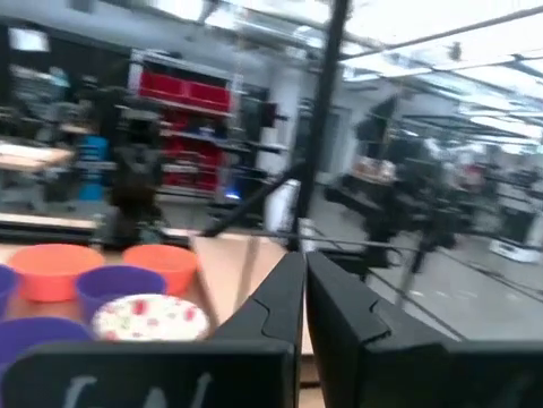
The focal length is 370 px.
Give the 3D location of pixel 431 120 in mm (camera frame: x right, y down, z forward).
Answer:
(1696, -880, 3875)

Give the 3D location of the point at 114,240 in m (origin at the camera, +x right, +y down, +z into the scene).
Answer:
(-0.304, 0.072, 0.709)

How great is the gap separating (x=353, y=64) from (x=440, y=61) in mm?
905

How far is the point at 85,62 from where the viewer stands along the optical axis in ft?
11.877

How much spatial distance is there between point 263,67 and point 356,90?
1104 mm

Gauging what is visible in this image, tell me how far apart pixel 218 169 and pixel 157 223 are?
3.253 meters

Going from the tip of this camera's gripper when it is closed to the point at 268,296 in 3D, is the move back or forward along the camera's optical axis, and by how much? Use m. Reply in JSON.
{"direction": "back", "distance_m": 0.034}

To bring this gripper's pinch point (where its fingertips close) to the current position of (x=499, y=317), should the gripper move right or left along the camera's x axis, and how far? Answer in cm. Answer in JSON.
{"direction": "right", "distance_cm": 169.1}

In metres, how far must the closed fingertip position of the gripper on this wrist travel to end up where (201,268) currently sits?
0.515

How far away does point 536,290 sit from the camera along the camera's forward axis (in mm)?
3227

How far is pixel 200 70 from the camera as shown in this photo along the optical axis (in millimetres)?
4076

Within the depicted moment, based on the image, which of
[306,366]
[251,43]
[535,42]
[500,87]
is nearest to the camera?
[306,366]

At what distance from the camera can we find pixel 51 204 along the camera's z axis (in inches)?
101.46

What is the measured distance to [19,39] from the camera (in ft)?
11.136

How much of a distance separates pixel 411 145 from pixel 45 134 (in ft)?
11.699

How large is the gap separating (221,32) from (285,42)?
29.05 inches

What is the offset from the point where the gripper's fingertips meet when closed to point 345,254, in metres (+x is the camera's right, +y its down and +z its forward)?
(0.171, 0.104, 0.790)

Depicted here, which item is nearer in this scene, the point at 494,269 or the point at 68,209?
the point at 68,209

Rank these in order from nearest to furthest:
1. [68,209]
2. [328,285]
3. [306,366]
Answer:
[328,285], [306,366], [68,209]

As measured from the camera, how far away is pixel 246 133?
13.666 feet

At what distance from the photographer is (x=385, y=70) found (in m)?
4.006

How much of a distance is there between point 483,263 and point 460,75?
1926mm

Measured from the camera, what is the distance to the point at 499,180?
3647mm

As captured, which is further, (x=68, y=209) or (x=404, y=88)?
(x=404, y=88)

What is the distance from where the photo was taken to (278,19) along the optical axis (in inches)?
161.18

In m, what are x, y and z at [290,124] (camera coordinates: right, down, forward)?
(0.210, -0.899, 4.155)

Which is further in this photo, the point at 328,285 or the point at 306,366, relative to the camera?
the point at 306,366
